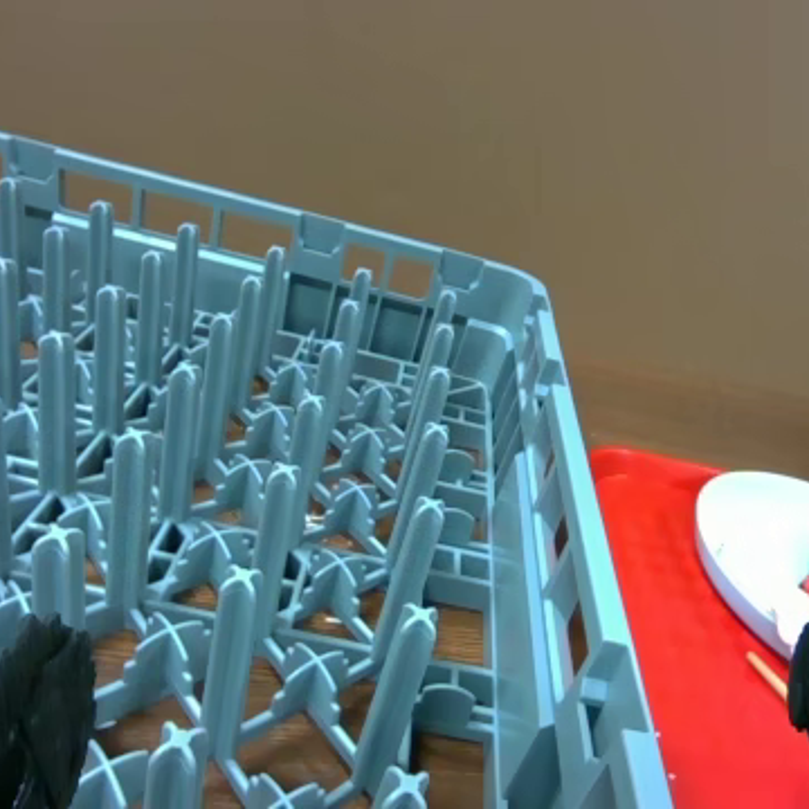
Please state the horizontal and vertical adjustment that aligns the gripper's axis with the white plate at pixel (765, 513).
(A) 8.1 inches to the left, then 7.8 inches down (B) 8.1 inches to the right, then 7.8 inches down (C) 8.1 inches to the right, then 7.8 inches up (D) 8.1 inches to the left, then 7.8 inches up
B
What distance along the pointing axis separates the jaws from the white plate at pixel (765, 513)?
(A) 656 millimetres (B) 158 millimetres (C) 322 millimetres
C
